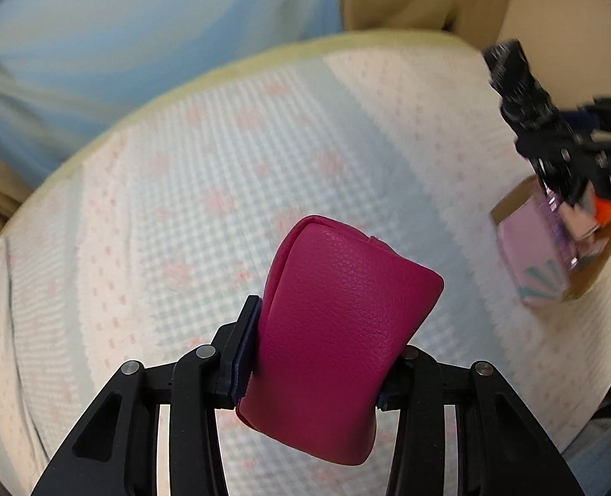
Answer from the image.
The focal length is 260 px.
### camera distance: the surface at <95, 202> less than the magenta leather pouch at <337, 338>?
no

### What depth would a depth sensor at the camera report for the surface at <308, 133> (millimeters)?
384 mm from the camera.

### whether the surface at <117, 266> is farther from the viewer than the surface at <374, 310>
yes

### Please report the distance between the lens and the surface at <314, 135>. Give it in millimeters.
Somewhere near 382 mm.

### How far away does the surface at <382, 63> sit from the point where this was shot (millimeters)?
The surface at <382, 63> sits about 442 mm away.

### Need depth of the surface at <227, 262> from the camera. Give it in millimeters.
It's 323 mm away.

